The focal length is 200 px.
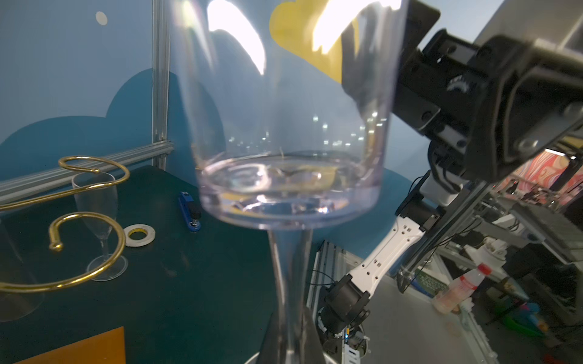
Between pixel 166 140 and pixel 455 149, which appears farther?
pixel 166 140

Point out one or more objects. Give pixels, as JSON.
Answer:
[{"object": "wine glass", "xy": [284, 126]}]

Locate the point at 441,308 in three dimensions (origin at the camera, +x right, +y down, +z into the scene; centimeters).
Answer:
(52.3, 33.0, 68.7)

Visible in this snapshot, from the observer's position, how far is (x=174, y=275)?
18.83 inches

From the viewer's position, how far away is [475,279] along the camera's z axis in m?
0.618

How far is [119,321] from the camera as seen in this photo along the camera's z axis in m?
0.375

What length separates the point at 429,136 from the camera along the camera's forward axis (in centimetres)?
17.5

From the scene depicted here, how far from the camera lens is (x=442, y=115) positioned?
6.40 inches

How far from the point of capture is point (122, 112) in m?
0.623

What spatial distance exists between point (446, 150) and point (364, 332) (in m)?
0.520

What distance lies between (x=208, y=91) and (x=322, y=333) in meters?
0.532

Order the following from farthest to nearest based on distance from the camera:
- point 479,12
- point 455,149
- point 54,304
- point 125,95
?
point 125,95, point 479,12, point 54,304, point 455,149

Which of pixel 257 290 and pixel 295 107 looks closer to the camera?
pixel 295 107

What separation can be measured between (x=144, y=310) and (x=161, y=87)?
2.109ft

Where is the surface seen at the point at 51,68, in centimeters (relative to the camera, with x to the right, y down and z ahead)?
(-50.6, -27.5, 44.1)

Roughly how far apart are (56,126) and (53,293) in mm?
367

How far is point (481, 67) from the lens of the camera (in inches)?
5.60

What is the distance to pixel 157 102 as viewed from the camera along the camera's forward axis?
2.320 feet
